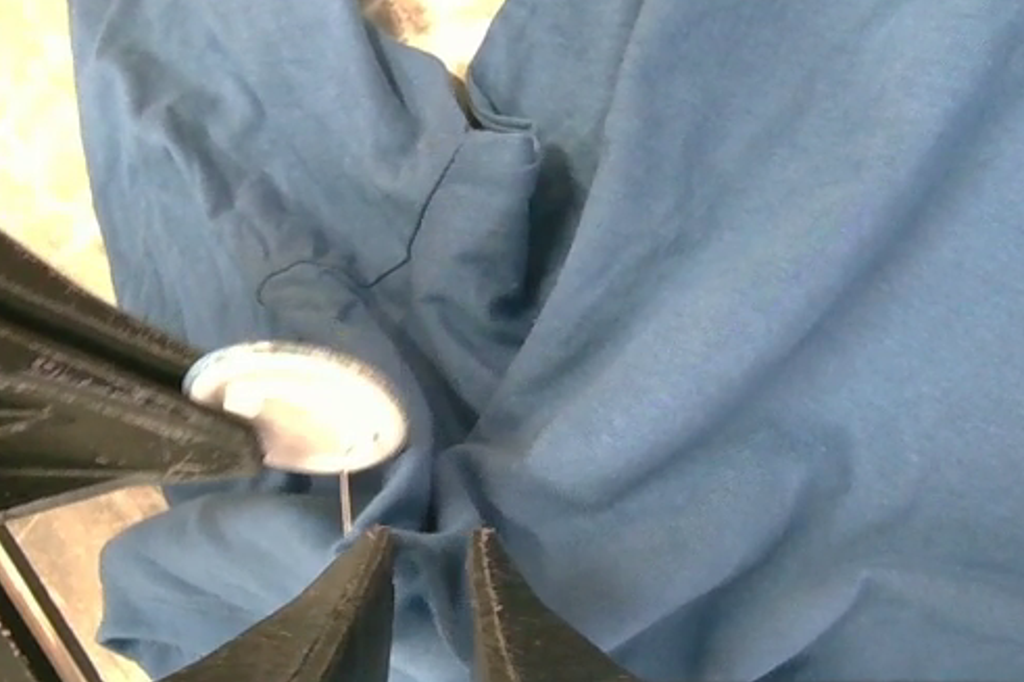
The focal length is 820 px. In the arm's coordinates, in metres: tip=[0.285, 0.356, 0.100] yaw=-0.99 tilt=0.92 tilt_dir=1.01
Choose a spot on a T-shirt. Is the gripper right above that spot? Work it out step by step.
T-shirt: at (774, 265)
Spot straight below the gripper: (537, 516)
Gap right in the image ≈ 0.050 m
Gap up in the image ≈ 0.056 m
Image right, in the arm's axes = (cos(yaw), sin(yaw)) = (cos(-0.99), sin(-0.99)) = (0.549, -0.836)
Image up, in the arm's axes = (-sin(yaw), cos(yaw)) = (0.836, 0.549)
Move = gap right · image right + gap up · image up = 0.050 · (0.549, -0.836) + 0.056 · (0.836, 0.549) = (0.074, -0.011) m
Target = tip + move = (0.285, 0.356) + (0.074, -0.011) = (0.359, 0.345) m
Distance to move = √(0.074² + (-0.011)²) = 0.075 m
Lined up (within 0.02 m)? 0.075 ≥ 0.02, so no
